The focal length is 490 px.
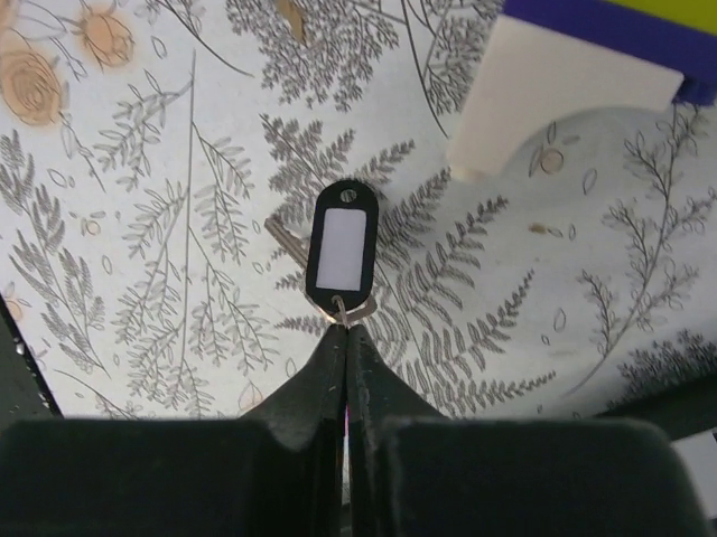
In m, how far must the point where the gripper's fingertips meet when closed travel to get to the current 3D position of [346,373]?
0.047

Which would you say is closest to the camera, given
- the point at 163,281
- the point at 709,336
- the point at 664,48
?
the point at 664,48

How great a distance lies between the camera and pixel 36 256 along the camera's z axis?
8.18 inches

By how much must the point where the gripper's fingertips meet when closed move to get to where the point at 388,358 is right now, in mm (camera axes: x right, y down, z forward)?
(16, 17, 48)

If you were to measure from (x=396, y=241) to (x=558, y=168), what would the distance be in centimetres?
6.0

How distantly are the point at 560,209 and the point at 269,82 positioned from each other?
0.358ft

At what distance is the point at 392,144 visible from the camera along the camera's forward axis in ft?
0.550

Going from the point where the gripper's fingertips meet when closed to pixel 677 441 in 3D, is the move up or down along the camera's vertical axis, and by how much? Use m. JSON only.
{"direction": "down", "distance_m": 0.040}

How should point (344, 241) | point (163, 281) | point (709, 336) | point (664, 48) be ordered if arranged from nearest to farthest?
1. point (664, 48)
2. point (344, 241)
3. point (709, 336)
4. point (163, 281)

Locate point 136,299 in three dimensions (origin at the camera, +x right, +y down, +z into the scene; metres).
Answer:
(-0.096, 0.013, 0.207)

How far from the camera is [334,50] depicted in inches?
6.31

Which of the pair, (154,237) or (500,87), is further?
(154,237)

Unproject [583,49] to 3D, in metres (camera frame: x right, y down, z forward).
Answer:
(0.056, -0.054, 0.121)

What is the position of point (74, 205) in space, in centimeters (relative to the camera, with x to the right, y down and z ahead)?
(-11.7, -2.6, 19.6)

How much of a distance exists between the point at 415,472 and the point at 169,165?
7.00 inches

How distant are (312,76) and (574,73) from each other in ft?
0.272

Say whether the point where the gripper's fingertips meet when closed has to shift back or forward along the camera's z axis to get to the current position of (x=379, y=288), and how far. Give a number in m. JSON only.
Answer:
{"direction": "forward", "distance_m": 0.038}

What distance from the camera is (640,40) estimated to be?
11.9 cm

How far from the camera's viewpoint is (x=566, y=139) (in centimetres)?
15.8

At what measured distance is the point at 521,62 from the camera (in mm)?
124

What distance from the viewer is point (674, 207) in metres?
0.160

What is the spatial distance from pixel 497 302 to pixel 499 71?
0.086 m

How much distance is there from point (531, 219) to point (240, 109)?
0.359 ft

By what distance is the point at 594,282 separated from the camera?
173 millimetres

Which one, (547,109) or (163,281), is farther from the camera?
(163,281)

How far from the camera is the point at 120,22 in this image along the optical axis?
0.552 feet

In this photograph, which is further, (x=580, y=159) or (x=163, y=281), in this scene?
(x=163, y=281)
